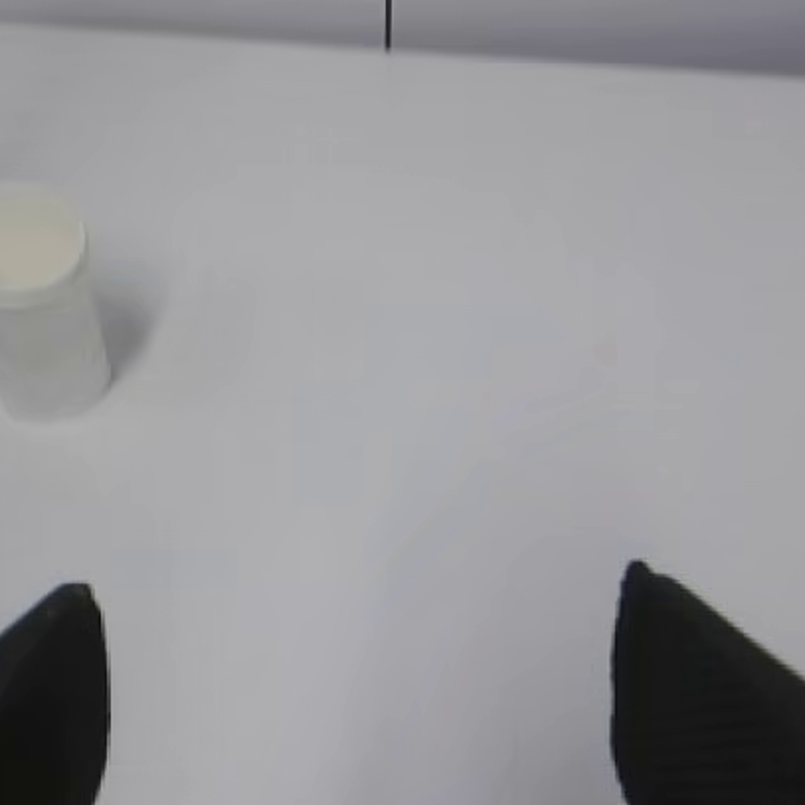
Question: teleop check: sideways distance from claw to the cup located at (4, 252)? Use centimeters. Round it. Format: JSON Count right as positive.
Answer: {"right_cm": -16}

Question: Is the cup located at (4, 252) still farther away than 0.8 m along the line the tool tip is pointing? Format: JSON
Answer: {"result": false}

